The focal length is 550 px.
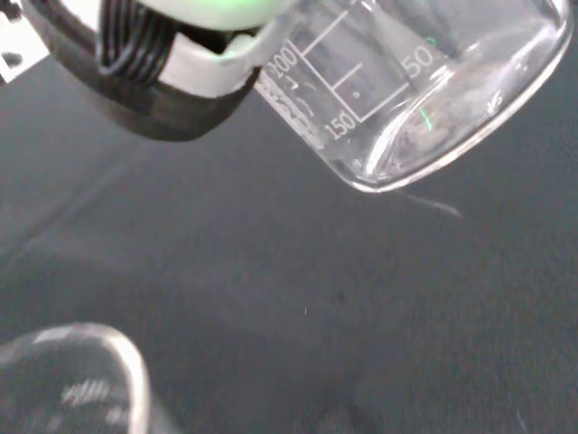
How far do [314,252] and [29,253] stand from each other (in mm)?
194

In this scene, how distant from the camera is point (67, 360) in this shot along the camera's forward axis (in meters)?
0.287

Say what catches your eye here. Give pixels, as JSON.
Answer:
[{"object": "held beaker", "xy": [406, 89]}]

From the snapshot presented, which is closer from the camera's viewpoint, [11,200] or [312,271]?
[312,271]

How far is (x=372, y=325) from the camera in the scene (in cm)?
25.8

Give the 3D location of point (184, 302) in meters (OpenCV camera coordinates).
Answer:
(-0.058, 0.046, 0.298)

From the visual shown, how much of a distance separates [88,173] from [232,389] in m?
0.240

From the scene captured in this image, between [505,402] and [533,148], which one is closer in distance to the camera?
[505,402]

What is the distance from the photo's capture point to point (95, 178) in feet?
1.350

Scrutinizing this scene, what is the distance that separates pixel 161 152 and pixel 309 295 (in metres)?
0.196

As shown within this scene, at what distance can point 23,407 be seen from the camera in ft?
0.891

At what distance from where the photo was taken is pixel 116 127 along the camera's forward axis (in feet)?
1.516

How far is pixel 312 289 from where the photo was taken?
0.283 metres

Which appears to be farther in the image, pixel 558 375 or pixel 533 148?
pixel 533 148

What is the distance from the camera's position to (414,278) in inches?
10.76

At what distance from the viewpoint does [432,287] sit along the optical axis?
0.266m

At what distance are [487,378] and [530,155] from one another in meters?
0.149

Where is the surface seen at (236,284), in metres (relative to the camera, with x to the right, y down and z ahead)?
(-0.030, 0.036, 0.299)
